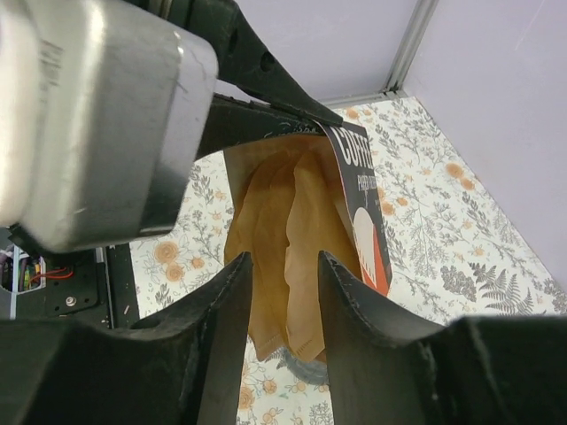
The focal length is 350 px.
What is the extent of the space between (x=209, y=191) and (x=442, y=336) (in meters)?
0.633

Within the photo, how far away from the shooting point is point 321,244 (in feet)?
0.667

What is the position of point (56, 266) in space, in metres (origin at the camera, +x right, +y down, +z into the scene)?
(-0.357, 0.078, 0.531)

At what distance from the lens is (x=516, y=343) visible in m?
0.032

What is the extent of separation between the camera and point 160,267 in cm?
55.9

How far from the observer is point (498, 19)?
0.607 metres

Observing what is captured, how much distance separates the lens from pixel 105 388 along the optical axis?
38 millimetres

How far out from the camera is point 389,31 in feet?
2.531

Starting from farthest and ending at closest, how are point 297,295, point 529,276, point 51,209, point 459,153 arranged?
point 459,153
point 529,276
point 297,295
point 51,209

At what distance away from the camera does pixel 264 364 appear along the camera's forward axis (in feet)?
1.639

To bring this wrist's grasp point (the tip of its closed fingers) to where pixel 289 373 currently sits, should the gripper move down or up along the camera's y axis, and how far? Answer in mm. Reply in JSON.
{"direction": "down", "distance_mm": 206}

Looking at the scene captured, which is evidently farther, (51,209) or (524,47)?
(524,47)

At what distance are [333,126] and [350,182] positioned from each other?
3.5cm

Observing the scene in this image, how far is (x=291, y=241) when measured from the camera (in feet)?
0.597

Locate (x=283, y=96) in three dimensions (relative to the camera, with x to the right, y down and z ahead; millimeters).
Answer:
(-2, -54, 157)

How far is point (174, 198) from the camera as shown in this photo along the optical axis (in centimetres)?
7.1

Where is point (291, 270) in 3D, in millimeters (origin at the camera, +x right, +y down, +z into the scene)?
(2, 27, 173)

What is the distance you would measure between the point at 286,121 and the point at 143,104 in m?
0.116

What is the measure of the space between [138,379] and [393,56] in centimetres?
93.5

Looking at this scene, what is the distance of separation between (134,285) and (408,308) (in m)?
0.443

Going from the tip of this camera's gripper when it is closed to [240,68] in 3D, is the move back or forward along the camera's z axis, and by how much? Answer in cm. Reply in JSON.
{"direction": "back", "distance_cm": 2.2}

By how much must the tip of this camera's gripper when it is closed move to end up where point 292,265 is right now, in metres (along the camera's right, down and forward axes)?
(0.005, 0.005, 0.025)

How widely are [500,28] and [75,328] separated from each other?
2.557 ft

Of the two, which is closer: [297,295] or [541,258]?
[297,295]

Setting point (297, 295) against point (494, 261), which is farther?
point (494, 261)

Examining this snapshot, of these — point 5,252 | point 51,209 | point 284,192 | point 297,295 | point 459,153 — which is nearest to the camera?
point 51,209

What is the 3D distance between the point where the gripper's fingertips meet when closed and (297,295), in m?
0.030
